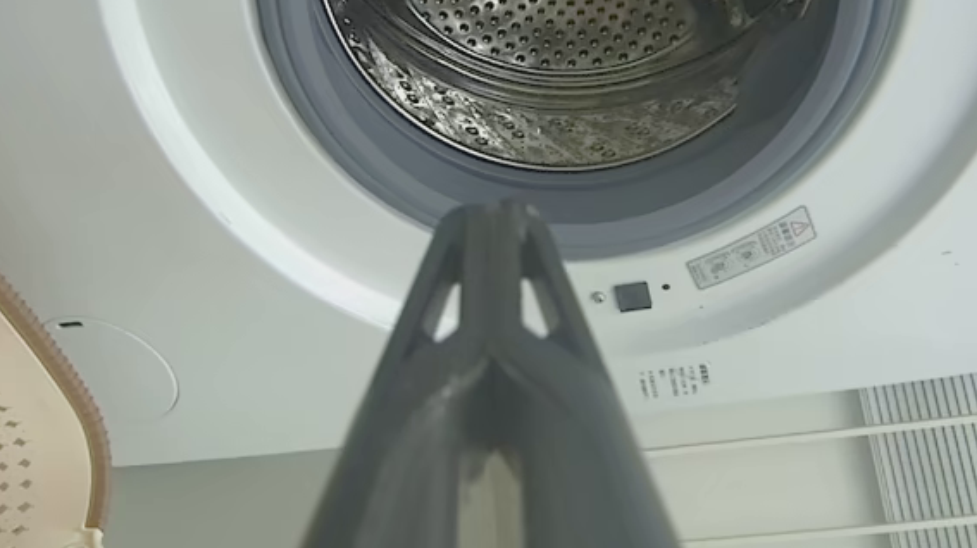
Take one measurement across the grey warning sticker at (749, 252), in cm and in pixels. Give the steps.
True span ≈ 8.2 cm
Opposite edges: (693, 280), (810, 222)
Apparent span = √((810 − 693)² + (280 − 222)²) = 131 px
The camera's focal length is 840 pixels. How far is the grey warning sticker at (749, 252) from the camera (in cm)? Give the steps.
Depth = focal length × true span / apparent span = 840 × 8.2 / 131 = 52.6 cm
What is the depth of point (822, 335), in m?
0.538
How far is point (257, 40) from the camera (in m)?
0.483
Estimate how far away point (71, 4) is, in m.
0.460
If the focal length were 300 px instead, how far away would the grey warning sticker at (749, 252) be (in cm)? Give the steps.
Depth = focal length × true span / apparent span = 300 × 8.2 / 131 = 18.8 cm
